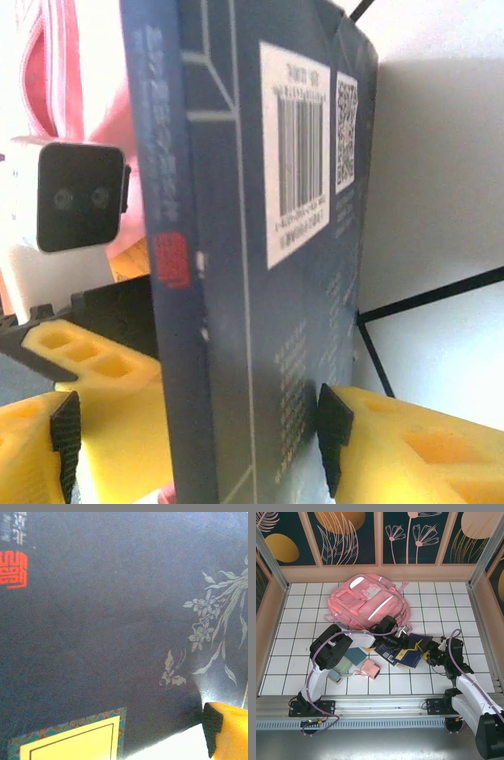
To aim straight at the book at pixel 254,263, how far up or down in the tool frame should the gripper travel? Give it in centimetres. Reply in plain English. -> Offset is 4.6 cm up.
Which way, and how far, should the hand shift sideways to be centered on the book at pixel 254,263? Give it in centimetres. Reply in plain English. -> Roughly 0.7 cm right.
